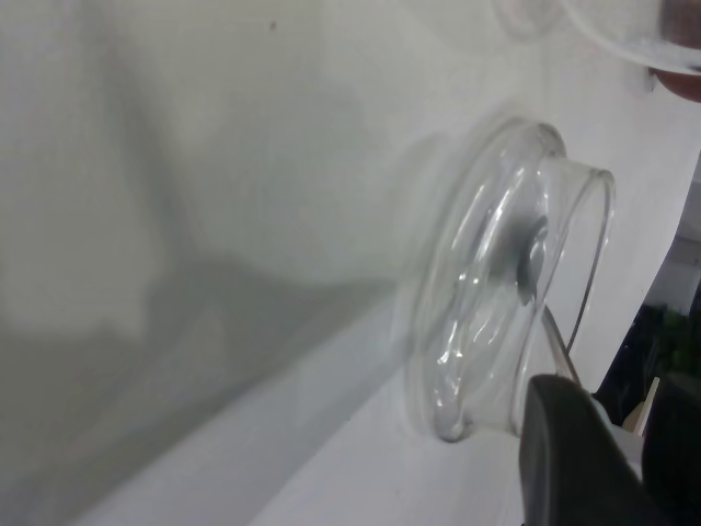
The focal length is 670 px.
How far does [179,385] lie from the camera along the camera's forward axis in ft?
0.295

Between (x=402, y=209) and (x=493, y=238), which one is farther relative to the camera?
(x=493, y=238)

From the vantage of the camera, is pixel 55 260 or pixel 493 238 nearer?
pixel 55 260

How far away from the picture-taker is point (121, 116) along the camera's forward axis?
6.9cm

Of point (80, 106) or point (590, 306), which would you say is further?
point (590, 306)

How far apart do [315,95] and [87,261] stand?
42 millimetres

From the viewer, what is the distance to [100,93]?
0.066 meters

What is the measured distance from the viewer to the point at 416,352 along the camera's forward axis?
0.163 meters

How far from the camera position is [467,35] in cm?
13.6

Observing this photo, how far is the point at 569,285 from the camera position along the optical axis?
307mm

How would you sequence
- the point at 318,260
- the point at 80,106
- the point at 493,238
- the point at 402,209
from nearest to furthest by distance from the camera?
the point at 80,106, the point at 318,260, the point at 402,209, the point at 493,238

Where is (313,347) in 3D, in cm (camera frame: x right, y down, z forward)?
(-0.8, 1.4, 11.9)

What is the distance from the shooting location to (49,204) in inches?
2.56

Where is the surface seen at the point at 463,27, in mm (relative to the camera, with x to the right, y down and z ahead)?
(21, -48, 134)

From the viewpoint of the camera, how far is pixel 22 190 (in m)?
0.062

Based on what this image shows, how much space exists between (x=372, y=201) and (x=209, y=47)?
0.051 meters

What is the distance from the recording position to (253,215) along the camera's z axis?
3.66 inches

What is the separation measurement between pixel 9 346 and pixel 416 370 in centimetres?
11.3

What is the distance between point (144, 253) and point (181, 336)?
0.57 inches

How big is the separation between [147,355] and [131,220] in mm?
18

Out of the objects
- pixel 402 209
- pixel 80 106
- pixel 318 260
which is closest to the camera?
pixel 80 106

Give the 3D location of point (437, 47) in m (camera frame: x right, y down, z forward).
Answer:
(0.015, -0.042, 0.126)

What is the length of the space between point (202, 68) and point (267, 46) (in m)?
0.012
